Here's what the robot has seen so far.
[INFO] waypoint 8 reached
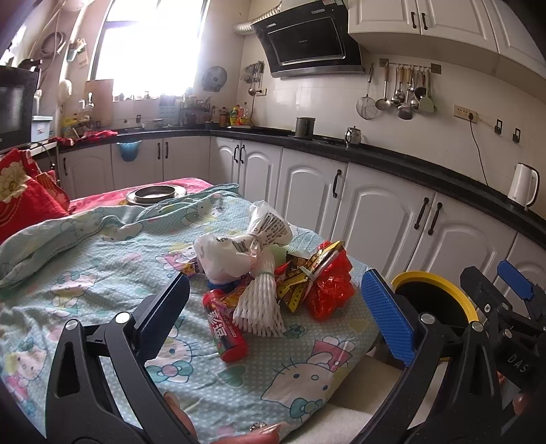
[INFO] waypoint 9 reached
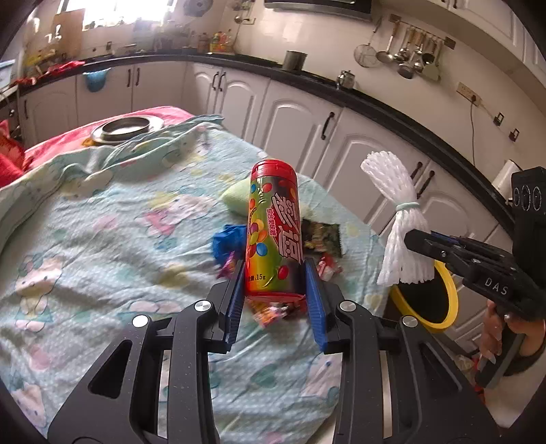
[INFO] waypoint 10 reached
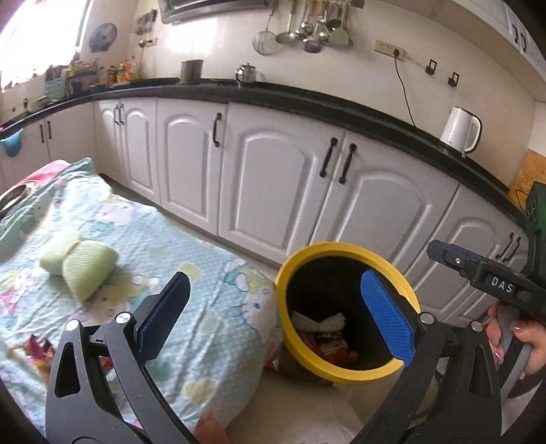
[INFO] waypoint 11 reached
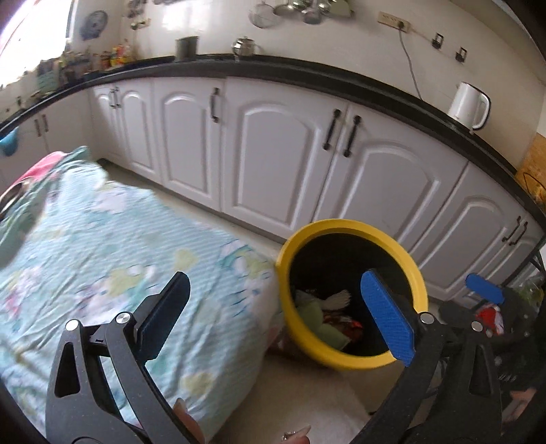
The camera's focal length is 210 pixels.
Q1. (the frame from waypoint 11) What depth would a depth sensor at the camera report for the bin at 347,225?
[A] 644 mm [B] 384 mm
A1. B

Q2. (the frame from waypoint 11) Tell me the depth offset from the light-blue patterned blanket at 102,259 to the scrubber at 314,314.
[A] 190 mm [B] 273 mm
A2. A

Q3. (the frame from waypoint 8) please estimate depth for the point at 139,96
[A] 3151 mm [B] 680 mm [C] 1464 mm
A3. C

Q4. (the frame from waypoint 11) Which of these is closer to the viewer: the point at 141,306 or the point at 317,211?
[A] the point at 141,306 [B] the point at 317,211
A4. A

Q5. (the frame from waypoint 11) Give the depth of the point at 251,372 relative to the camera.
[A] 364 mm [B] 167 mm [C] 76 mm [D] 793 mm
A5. B

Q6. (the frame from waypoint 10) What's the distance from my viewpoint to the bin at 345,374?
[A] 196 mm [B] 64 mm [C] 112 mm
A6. A

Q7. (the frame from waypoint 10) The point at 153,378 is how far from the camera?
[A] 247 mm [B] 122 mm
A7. B

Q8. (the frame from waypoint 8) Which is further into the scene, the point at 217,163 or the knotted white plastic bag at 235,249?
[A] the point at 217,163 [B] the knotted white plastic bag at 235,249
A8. A

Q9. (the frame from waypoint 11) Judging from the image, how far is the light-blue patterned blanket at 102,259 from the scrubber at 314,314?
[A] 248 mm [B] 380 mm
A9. B

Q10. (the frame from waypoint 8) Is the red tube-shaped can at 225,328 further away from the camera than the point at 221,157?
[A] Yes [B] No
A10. B

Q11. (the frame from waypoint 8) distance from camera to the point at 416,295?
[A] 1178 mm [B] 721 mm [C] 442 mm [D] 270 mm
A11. C

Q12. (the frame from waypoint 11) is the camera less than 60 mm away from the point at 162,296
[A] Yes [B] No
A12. B

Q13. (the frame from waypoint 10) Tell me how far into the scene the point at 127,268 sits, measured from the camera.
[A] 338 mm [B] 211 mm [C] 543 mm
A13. B

